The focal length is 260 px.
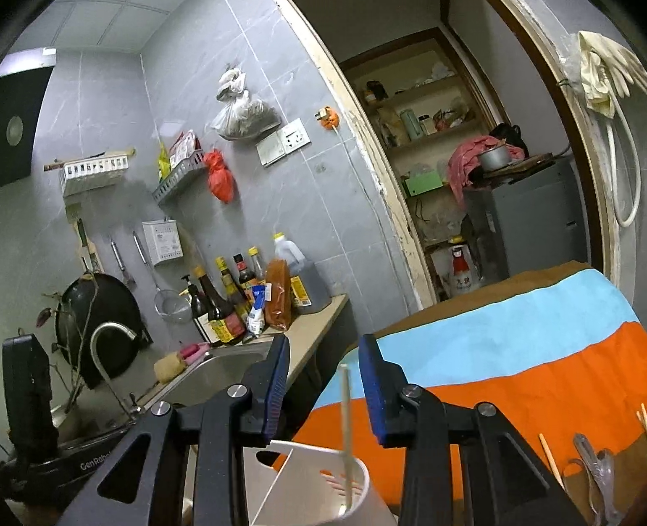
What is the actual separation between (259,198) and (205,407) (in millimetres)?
797

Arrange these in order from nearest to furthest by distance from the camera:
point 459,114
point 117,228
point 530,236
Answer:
point 117,228 < point 530,236 < point 459,114

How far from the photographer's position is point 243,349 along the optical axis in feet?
2.257

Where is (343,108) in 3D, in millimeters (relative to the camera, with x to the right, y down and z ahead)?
(58, -434, 632)

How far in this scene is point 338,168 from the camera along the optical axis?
0.690 m

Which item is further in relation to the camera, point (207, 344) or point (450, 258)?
point (450, 258)

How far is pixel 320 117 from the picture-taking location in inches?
24.82

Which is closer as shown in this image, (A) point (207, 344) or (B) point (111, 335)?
(B) point (111, 335)

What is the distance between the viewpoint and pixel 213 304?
74.5 cm

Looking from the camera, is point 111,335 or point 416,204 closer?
point 111,335

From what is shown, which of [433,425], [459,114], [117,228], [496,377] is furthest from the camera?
[459,114]

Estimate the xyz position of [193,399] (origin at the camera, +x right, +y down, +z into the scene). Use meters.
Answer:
(-0.394, 0.408, 0.629)

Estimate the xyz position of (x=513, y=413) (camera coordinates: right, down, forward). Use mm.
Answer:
(200, 153, 180)

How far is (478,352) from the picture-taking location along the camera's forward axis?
290 mm

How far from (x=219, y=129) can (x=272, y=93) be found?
199 millimetres

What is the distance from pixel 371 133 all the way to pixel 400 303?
501 mm

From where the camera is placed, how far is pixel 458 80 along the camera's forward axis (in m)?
1.385

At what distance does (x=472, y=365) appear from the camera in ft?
0.907

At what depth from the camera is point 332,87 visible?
0.619 meters

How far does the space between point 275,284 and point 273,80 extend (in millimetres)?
642

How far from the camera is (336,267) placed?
2.568 ft

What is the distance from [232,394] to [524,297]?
0.433m

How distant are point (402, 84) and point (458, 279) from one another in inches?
60.17
